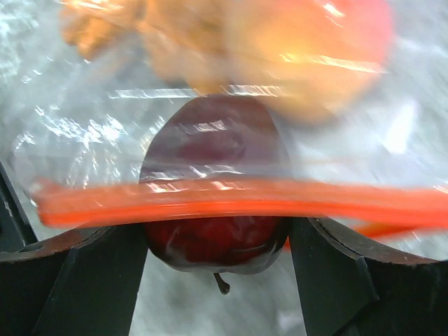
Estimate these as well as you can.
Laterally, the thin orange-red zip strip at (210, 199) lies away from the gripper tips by 0.2 cm to the left.
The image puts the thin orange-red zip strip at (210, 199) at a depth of 10.7 cm.
